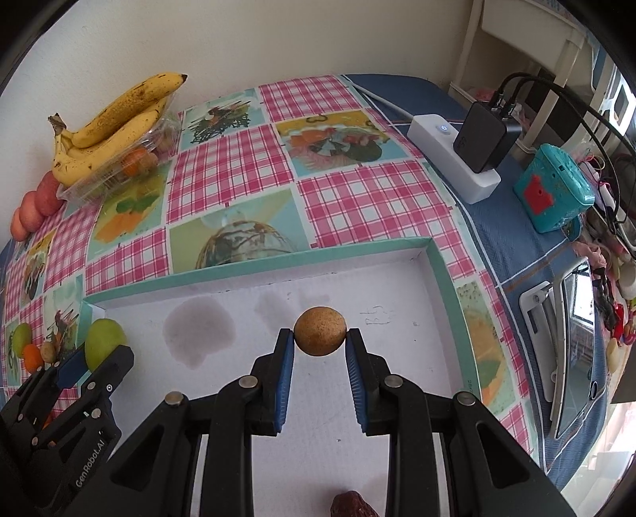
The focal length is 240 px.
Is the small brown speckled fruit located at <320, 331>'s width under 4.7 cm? yes
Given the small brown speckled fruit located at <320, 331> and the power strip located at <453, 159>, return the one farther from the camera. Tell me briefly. That would be the power strip.
